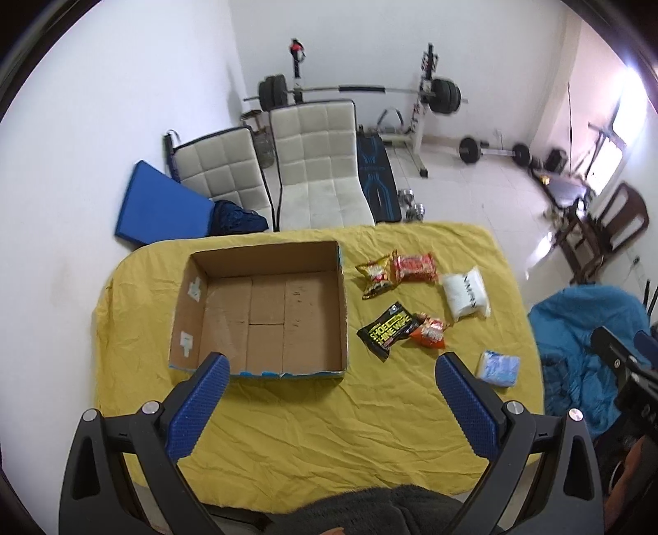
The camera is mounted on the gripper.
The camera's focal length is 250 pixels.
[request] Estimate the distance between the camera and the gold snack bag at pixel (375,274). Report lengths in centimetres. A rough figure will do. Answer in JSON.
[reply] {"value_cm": 53}
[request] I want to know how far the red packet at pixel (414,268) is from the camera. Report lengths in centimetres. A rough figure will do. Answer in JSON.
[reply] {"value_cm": 57}
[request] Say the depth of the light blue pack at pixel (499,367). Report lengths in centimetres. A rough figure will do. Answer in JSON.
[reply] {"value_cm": 42}
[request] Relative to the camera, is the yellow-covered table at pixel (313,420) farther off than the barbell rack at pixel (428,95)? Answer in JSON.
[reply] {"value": false}
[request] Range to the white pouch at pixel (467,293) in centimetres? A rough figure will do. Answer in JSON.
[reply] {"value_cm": 50}
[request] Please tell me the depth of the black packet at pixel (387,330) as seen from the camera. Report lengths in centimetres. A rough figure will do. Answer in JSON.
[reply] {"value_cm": 51}
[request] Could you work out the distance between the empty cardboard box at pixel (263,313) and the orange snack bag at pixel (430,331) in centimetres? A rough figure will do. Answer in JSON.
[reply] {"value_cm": 35}
